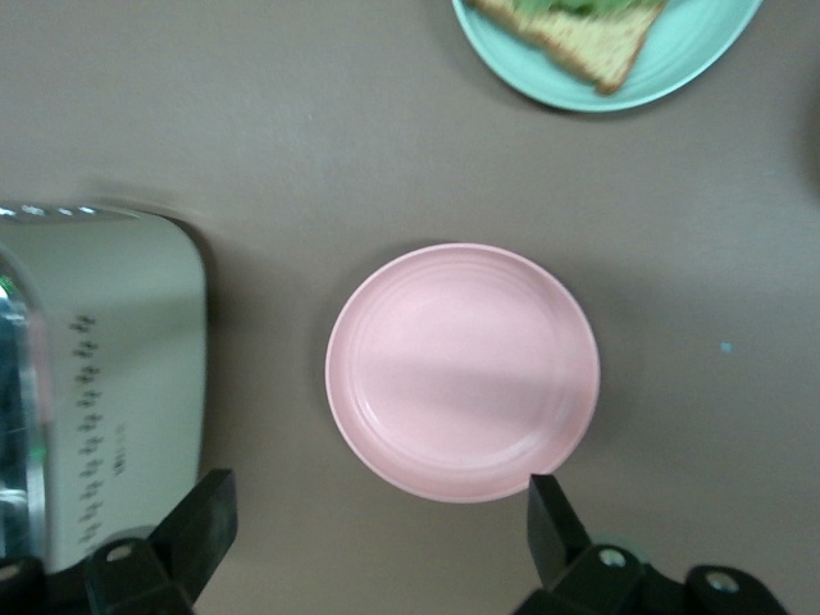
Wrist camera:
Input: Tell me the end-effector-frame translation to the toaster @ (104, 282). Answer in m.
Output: 0.155 m to the left, then 0.070 m up, then 0.104 m forward
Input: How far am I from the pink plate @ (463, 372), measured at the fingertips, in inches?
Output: 8.9 in
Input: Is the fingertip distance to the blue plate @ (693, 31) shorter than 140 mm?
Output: no
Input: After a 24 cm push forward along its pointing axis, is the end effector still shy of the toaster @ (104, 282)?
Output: no
